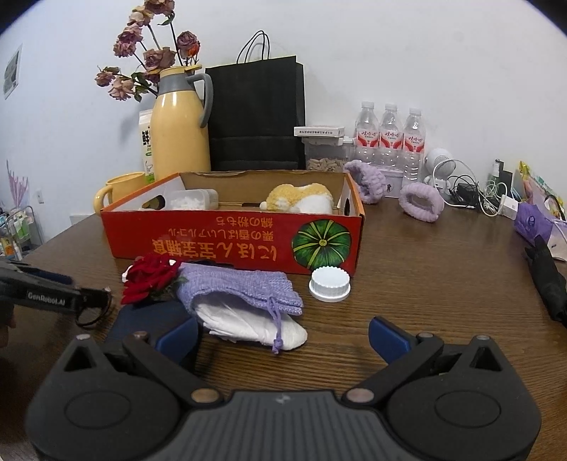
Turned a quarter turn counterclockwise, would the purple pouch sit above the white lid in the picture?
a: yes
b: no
b
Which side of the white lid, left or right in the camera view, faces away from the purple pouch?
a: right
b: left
a
